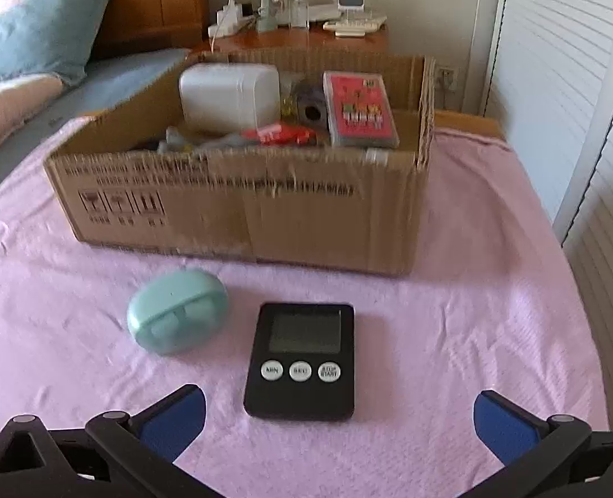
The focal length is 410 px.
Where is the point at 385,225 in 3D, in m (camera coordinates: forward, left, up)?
(0.217, -0.041, 0.013)

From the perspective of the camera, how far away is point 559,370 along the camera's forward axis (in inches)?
7.17

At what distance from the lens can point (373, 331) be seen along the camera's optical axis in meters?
0.218

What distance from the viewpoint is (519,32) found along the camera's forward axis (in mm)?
852

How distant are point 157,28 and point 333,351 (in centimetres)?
115.0

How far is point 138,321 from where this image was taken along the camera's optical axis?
0.208 m

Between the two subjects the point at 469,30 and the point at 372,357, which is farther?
the point at 469,30

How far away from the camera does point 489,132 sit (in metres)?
0.400

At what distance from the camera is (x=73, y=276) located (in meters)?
0.265

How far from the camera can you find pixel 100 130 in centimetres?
29.4

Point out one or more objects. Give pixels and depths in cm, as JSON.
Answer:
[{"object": "black timer", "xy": [302, 362], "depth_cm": 19.8}, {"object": "mint-green oval case", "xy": [179, 311], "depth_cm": 21.0}, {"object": "pink blanket", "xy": [496, 303], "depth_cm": 22.6}]

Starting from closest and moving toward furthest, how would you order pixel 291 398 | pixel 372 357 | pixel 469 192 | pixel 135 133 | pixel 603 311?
pixel 291 398
pixel 372 357
pixel 469 192
pixel 135 133
pixel 603 311

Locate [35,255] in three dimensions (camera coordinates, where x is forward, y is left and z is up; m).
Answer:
(0.289, 0.221, 0.001)

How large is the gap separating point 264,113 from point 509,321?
0.254m

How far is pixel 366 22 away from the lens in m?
0.969

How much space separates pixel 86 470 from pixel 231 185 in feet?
0.557

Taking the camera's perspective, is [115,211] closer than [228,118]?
Yes

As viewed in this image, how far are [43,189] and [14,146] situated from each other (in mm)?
471
